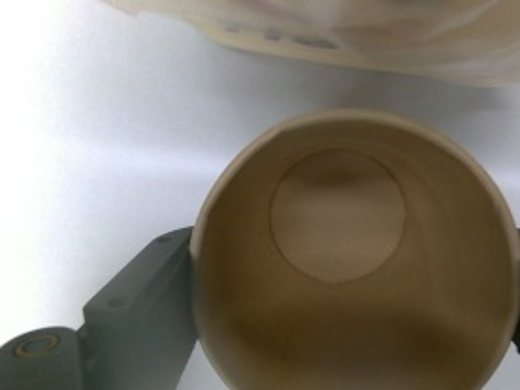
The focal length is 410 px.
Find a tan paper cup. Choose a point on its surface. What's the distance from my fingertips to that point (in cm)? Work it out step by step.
Where the fingertips would meet: at (346, 249), depth ≈ 11.2 cm
Tan paper cup: at (357, 242), depth ≈ 16.2 cm
Forward = object depth − fingertip depth = 16.2 − 11.2 = 5.0 cm
Right of the fingertips ≈ 0.8 cm
Down from the fingertips ≈ 0.0 cm
Distance = √(forward² + right² + down²) = √(5.0² + 0.8² + 0.0²) = 5.1 cm
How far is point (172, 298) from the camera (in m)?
0.075
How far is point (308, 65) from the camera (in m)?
0.172
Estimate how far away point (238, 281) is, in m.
0.107
